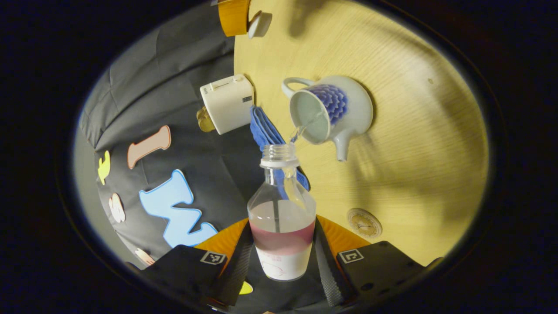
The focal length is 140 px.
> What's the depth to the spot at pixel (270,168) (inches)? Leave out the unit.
4.1
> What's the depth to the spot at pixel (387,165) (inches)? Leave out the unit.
6.0
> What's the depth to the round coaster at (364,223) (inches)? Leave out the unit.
9.6
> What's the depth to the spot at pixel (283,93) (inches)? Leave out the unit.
11.7
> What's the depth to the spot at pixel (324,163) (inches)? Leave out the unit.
11.8
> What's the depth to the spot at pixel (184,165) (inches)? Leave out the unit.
19.2
